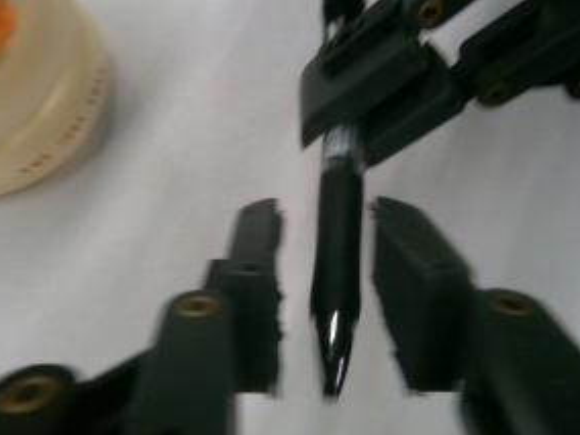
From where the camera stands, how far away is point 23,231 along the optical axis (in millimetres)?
179

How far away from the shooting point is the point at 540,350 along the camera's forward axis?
0.061 metres

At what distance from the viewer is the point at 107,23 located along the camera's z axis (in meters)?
0.207

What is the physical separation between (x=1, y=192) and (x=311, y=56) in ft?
0.478

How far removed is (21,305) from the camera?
171mm

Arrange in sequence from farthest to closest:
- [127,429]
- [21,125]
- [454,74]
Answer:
[21,125] > [454,74] > [127,429]

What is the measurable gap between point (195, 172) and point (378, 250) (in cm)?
11.7

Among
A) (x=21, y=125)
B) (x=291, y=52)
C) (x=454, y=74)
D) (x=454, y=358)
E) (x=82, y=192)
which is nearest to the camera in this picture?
(x=454, y=358)

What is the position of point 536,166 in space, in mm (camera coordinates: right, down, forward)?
(108, -23, 196)

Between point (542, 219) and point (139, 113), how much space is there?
0.181 meters

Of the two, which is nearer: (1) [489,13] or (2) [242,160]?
(2) [242,160]

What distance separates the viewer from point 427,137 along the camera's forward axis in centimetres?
19.8

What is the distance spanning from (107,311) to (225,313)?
122mm

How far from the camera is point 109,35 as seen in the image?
205 millimetres

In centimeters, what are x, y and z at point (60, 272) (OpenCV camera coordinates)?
(-9.3, 2.2, 17.5)

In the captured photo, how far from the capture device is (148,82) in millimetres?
199

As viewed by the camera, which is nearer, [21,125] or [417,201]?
[21,125]

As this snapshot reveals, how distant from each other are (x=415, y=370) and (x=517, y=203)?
0.464ft

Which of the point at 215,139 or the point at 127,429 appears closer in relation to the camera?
the point at 127,429

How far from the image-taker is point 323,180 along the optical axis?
97 millimetres

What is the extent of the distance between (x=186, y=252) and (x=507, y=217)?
0.135 meters

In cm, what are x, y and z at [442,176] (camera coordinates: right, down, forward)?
(6.6, -1.8, 19.3)

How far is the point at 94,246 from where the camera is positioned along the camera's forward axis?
17.9cm
